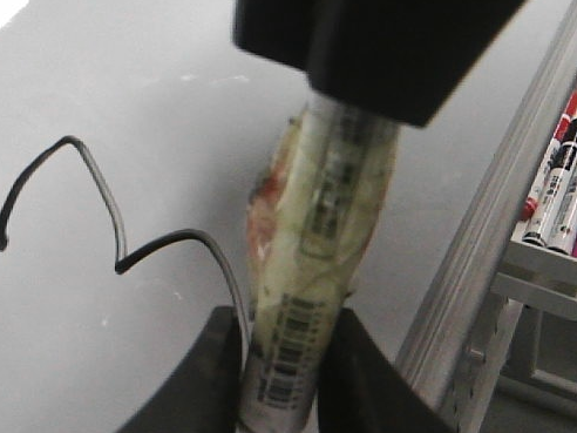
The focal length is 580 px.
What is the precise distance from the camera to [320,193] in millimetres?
86

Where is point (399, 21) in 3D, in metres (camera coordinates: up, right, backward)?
(0.022, 0.013, -0.065)

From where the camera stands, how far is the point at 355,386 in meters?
0.09

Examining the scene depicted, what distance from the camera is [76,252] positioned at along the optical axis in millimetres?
172

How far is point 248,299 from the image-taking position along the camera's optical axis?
174 mm

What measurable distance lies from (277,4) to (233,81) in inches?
4.98

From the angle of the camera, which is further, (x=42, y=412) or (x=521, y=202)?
(x=521, y=202)

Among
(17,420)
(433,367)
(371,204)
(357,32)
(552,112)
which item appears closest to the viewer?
(357,32)

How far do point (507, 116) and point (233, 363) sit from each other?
0.678ft

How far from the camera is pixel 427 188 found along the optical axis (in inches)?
8.96

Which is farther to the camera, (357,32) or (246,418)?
(246,418)

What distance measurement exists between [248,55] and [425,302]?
0.360 feet

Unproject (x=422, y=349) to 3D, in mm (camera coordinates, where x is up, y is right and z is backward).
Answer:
(-45, 45, -199)

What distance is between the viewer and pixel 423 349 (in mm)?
199

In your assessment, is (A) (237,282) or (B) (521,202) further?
(B) (521,202)

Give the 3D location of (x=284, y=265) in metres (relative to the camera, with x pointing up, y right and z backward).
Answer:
(-0.008, -0.001, -0.092)

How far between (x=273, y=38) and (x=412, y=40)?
25 mm

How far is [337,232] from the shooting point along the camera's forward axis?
0.290 ft

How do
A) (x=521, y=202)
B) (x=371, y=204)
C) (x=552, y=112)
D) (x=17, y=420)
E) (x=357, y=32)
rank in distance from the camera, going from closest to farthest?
1. (x=357, y=32)
2. (x=371, y=204)
3. (x=17, y=420)
4. (x=521, y=202)
5. (x=552, y=112)

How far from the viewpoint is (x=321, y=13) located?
0.234ft

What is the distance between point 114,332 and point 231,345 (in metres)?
0.08

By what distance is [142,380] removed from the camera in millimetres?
165

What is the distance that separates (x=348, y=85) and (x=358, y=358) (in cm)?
4.5
